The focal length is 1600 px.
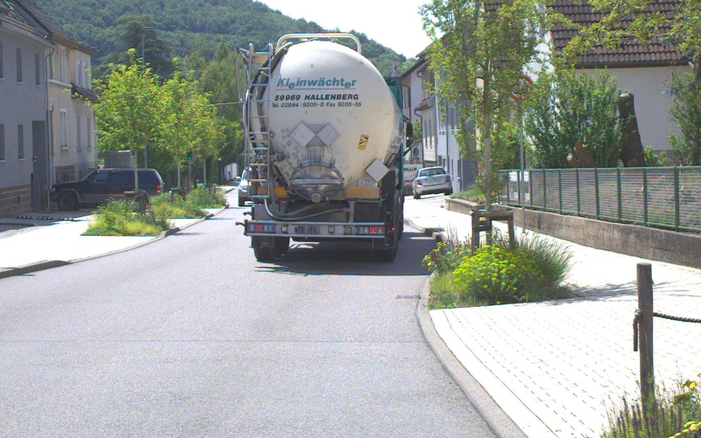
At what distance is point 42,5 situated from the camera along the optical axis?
6624 cm

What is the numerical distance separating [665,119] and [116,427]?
125 ft

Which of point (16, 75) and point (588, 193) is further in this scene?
point (16, 75)

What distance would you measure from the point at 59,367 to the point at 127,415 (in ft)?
10.1

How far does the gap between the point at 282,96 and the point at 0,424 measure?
16.1 meters

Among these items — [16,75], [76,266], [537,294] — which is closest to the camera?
[537,294]

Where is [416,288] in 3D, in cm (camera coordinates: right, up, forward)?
(91, -96, 2214)

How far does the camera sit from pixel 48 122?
64519 millimetres

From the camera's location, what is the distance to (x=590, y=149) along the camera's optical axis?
131 ft

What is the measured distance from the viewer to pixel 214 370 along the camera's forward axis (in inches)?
516

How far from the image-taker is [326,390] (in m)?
11.8

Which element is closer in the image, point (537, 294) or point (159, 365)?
point (159, 365)

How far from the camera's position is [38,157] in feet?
194

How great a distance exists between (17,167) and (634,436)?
49.1 meters

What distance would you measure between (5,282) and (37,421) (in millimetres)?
13439

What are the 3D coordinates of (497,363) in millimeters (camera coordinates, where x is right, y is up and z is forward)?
(1208, -1183, 13173)

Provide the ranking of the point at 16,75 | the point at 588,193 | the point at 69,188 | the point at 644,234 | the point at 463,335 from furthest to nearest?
the point at 69,188
the point at 16,75
the point at 588,193
the point at 644,234
the point at 463,335

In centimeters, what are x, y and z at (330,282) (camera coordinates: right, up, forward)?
(-30, -93, 2345)

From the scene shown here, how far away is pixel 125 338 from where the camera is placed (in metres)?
15.8

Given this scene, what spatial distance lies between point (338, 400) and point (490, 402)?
1.06 meters

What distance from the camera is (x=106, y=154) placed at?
79.8 metres

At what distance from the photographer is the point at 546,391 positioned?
11237 millimetres

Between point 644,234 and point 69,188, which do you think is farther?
point 69,188
